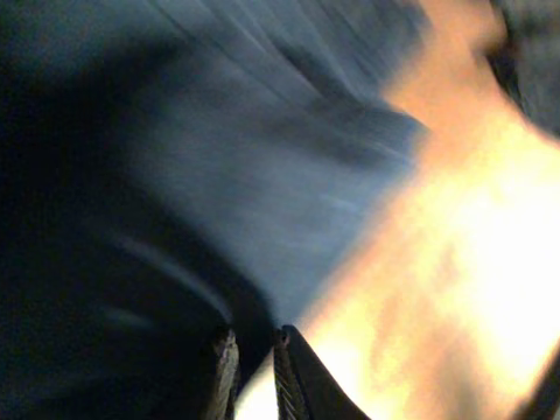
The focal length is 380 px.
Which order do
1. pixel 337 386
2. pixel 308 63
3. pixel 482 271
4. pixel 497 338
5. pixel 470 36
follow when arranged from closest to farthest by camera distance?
pixel 337 386
pixel 308 63
pixel 470 36
pixel 482 271
pixel 497 338

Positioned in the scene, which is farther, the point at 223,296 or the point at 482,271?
the point at 482,271

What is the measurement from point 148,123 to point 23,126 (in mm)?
42

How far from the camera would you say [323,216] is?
0.199 meters

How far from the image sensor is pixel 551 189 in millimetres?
339

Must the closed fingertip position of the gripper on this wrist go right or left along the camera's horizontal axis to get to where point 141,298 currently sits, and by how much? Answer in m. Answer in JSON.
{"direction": "left", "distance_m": 0.048}

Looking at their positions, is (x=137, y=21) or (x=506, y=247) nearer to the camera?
(x=137, y=21)

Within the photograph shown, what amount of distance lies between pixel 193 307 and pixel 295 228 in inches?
2.48

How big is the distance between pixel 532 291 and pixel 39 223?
0.370m

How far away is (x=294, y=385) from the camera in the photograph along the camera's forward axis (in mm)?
73

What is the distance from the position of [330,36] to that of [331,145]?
5.4 cm

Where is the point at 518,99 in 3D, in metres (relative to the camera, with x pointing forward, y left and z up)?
(0.288, -0.175, 0.081)

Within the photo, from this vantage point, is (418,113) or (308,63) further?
(418,113)

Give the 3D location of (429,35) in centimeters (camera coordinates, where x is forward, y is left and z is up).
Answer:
(23.6, -9.1, 10.6)

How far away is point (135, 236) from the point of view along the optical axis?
5.66 inches

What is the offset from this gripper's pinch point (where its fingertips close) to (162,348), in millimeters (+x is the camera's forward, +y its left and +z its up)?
(58, 41, -23)

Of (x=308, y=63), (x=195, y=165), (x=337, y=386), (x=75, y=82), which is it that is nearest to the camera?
(x=337, y=386)

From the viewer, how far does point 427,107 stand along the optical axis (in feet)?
0.786

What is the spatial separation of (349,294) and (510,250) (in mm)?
171

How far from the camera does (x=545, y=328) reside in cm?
35.4

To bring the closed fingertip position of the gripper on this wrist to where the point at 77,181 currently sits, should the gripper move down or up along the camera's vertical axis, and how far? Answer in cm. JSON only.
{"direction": "up", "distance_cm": 4.4}

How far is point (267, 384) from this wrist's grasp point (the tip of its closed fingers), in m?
0.104

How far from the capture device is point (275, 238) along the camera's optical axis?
7.21 inches

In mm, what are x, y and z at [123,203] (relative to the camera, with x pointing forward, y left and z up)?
(140, 60, 2)

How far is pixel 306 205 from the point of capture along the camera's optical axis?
192mm

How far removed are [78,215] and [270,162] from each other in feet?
0.277

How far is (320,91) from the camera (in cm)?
19.2
